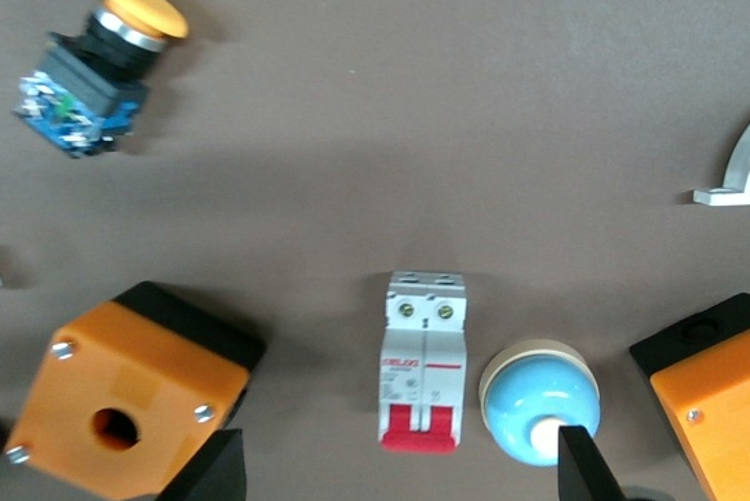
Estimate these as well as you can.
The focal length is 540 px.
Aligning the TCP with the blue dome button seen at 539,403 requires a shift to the right.
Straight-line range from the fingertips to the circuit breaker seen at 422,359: 59 millimeters.
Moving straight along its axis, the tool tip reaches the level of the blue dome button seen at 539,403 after 90 millimeters.
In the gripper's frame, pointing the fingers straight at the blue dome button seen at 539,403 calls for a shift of 62 millimeters right and 29 millimeters down.
